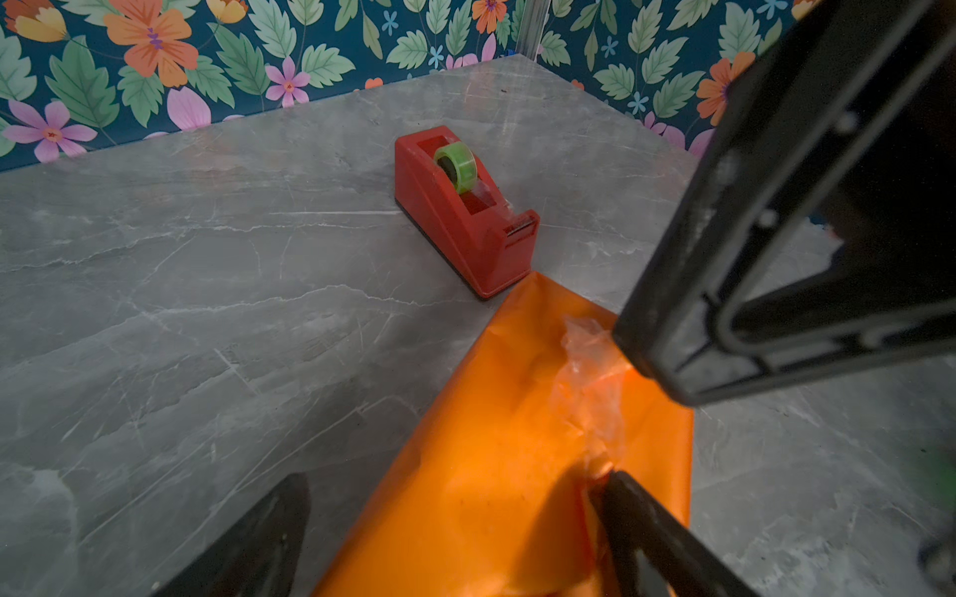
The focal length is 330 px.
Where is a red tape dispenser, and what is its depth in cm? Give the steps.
Position in the image: (449, 197)
Edges: (427, 237), (492, 180)
Size in the image = sqrt((492 - 427)^2 + (237 - 180)^2) = 86 px
Physical size ≈ 7.7 cm
Depth = focal length * physical size / size in the image = 330 * 7.7 / 86 = 29.5 cm
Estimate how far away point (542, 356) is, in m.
0.117
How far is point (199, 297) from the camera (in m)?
0.261
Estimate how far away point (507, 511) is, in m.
0.090
